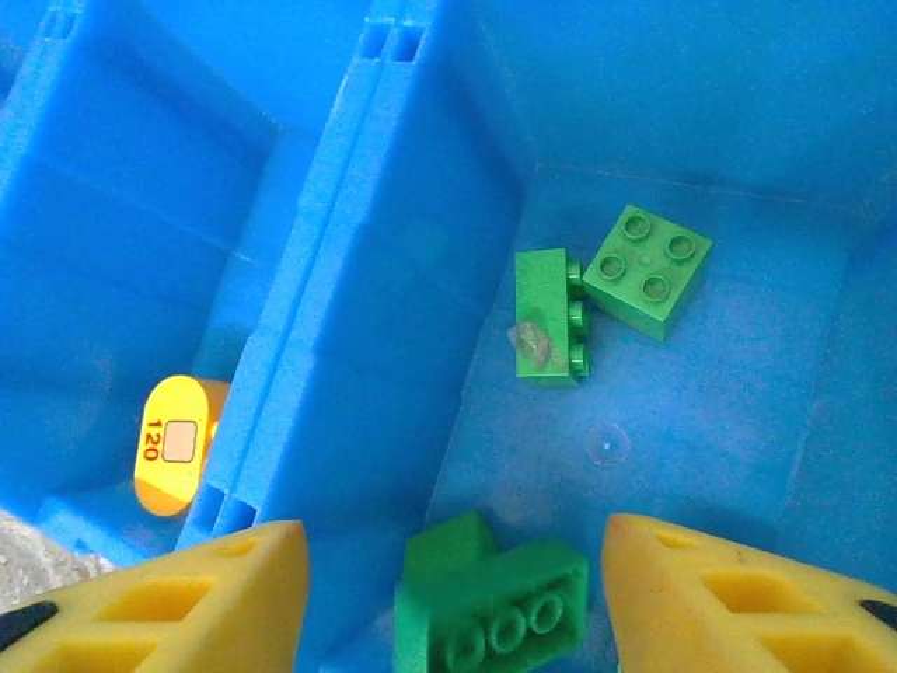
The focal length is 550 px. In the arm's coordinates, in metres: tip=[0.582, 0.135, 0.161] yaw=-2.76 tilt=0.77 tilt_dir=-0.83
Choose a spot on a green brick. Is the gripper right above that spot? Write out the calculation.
Green brick: at (502, 613)
Going straight down, the gripper lands at: (566, 510)
Offset right in the image: about -0.012 m
Offset up in the image: about -0.025 m
Image right, in the arm's axes = (cos(yaw), sin(yaw)) = (cos(-2.76), sin(-2.76)) = (-0.928, -0.372)
Image up, in the arm's axes = (-sin(yaw), cos(yaw)) = (0.372, -0.928)
Move = offset right * image right + offset up * image up = -0.012 * (-0.928, -0.372) + (-0.025) * (0.372, -0.928) = (0.002, 0.028) m
New position = tip + move = (0.582, 0.135) + (0.002, 0.028) = (0.584, 0.163) m
Distance to move = sqrt(0.002^2 + 0.028^2) = 0.028 m
Lined up (within 0.02 m)? 0.028 >= 0.02, so no
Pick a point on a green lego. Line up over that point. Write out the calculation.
Green lego: at (642, 269)
Going straight down, the gripper lands at: (566, 510)
Offset right in the image: about 0.037 m
Offset up in the image: about 0.080 m
Image right, in the arm's axes = (cos(yaw), sin(yaw)) = (cos(-2.76), sin(-2.76)) = (-0.928, -0.372)
Image up, in the arm's axes = (-sin(yaw), cos(yaw)) = (0.372, -0.928)
Move = offset right * image right + offset up * image up = 0.037 * (-0.928, -0.372) + 0.080 * (0.372, -0.928) = (-0.005, -0.088) m
New position = tip + move = (0.582, 0.135) + (-0.005, -0.088) = (0.577, 0.047) m
Distance to move = sqrt((-0.005)^2 + (-0.088)^2) = 0.088 m
Lined up already (within 0.02 m)? 0.088 >= 0.02, so no
